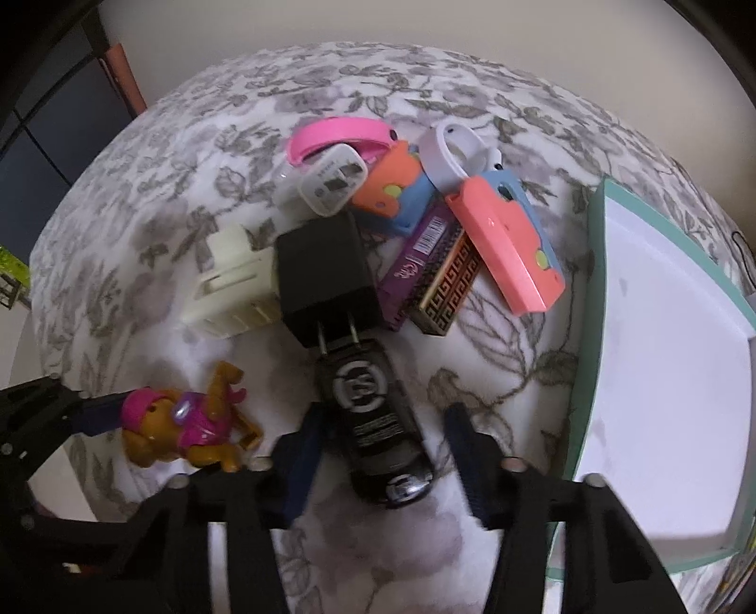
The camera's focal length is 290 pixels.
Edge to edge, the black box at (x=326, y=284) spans 36 millimetres.
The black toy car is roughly 29 millimetres across.
